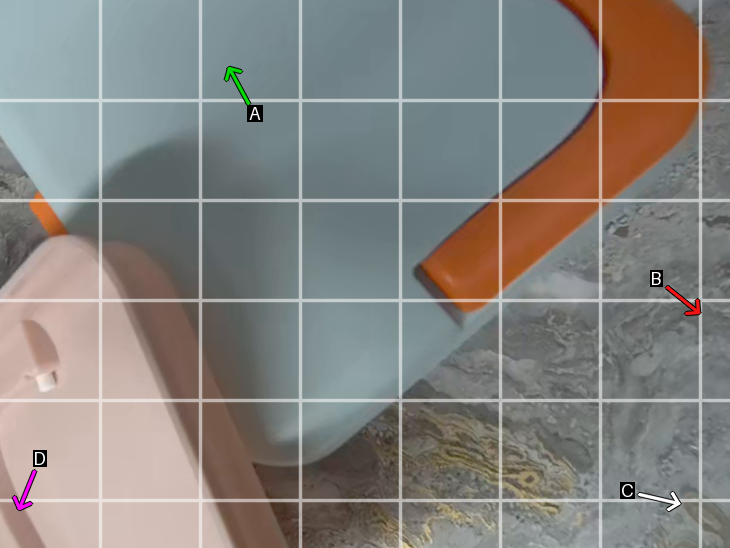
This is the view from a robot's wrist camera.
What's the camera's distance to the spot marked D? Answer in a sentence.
The distance between the camera and the spot marked D comes out to 19.9 centimeters.
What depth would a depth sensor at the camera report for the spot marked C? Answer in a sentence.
From the lens, the spot marked C is about 30.4 centimeters away.
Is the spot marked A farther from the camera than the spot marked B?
no
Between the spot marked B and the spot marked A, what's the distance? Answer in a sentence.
The actual distance between the spot marked B and the spot marked A is close to 23.8 centimeters.
